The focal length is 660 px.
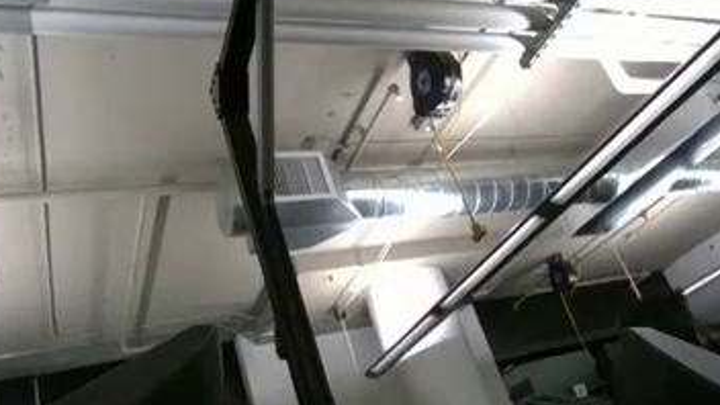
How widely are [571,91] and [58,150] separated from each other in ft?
8.121

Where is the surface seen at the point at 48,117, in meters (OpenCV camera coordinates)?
(-1.224, -0.330, 2.631)

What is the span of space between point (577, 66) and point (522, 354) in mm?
2630

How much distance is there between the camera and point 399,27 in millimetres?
2276

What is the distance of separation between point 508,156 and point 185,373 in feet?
12.671

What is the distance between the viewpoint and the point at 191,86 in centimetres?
269.4

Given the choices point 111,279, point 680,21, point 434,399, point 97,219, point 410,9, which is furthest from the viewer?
point 434,399

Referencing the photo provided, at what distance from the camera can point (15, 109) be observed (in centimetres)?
256.1

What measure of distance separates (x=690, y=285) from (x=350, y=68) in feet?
12.906

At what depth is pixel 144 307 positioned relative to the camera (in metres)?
4.110

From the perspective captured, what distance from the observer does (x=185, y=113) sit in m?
2.808

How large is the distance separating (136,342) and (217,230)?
4.637ft

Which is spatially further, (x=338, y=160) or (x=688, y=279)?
(x=688, y=279)

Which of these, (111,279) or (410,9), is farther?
(111,279)

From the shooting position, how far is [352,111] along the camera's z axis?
318.9 centimetres

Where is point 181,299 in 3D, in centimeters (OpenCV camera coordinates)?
(-112.6, 61.3, 415.1)

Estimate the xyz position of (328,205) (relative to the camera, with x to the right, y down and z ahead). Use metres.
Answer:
(-0.156, 0.019, 3.261)

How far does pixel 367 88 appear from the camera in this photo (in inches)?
121.47

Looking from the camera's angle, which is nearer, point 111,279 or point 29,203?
point 29,203

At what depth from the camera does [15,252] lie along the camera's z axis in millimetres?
3319

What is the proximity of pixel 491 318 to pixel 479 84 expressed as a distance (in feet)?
8.527

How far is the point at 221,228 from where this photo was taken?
333.2 centimetres

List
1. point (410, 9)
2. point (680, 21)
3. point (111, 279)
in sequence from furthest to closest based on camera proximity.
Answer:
point (111, 279), point (680, 21), point (410, 9)
